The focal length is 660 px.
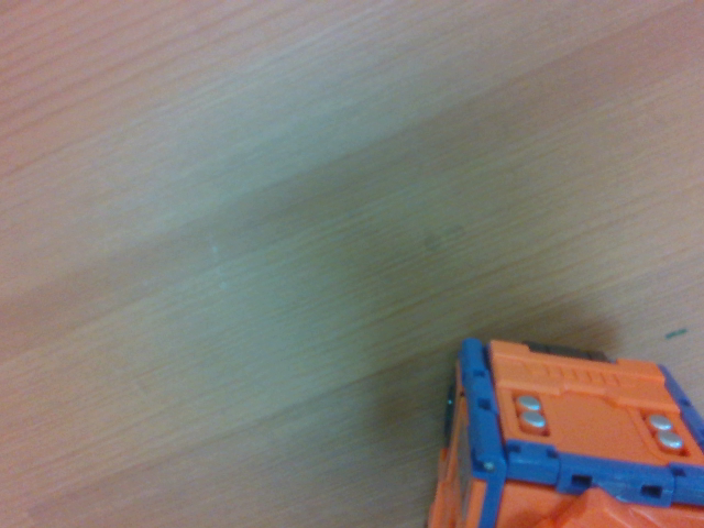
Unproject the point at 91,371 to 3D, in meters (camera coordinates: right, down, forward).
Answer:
(-0.071, 0.029, 0.182)

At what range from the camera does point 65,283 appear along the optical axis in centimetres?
17.5

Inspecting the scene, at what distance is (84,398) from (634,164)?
0.514 ft

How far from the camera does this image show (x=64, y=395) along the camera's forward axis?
185 mm

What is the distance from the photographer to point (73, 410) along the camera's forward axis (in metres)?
0.186

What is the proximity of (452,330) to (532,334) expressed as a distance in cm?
2.1

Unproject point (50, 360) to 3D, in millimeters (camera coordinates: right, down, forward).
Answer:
(-81, 26, 182)

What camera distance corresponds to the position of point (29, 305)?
0.581ft

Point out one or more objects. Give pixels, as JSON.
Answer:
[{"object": "orange-and-blue car", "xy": [567, 435]}]

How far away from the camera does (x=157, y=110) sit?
163 mm

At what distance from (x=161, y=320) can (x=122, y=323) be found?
10 mm

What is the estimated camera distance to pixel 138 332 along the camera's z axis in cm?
17.9

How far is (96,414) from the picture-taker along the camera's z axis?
18.6cm

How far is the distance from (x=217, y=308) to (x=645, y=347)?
113 millimetres

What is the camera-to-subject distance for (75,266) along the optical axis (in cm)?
17.4
